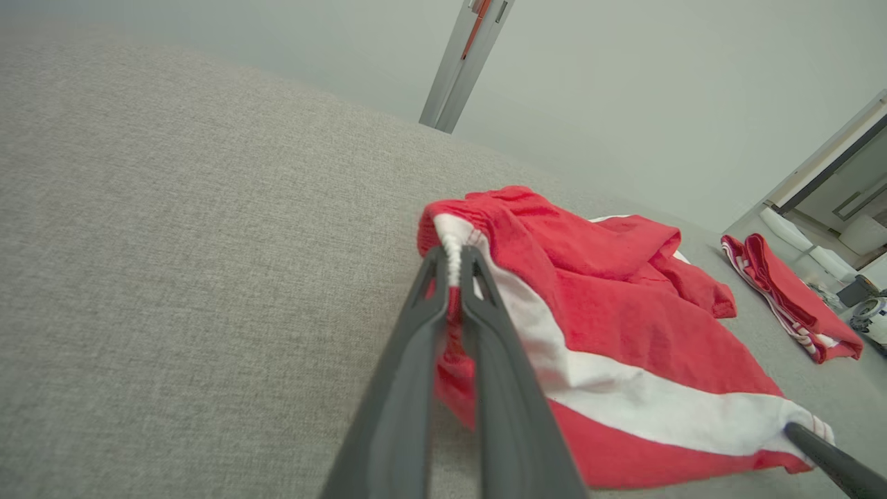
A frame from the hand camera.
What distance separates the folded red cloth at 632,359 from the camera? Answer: 181 mm.
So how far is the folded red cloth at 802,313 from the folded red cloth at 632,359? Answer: 381 mm.
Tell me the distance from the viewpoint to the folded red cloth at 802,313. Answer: 380 mm.
